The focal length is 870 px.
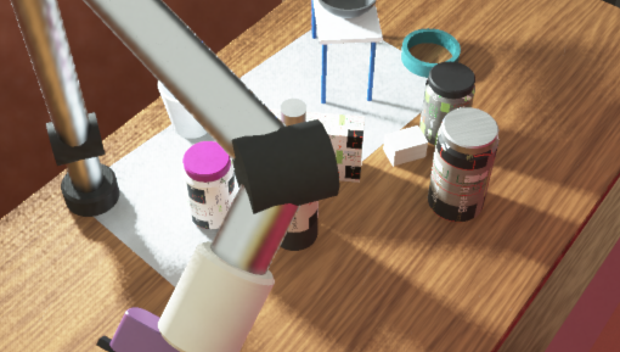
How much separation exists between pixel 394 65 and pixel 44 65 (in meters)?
0.607

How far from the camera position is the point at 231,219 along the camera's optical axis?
578 mm

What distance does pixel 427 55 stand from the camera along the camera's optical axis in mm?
1380

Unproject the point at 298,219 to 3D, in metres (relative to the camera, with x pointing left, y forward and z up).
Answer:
(0.014, 1.080, -0.054)

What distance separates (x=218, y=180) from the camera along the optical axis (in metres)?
1.083

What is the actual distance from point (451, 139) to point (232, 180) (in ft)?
0.919

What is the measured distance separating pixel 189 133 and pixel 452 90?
0.378m

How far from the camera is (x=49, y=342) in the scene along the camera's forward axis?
104.3 centimetres

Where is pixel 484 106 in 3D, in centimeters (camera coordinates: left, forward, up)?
(-26.4, 130.5, 10.5)

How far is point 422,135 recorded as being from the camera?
122.2 centimetres

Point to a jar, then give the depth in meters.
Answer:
(208, 183), 1.080 meters

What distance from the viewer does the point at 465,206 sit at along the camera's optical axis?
112.9 cm

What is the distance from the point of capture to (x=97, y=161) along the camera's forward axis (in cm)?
112.6

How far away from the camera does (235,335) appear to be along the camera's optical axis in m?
0.579

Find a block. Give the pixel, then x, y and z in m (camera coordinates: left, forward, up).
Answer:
(405, 145), at (-0.133, 1.209, 0.043)
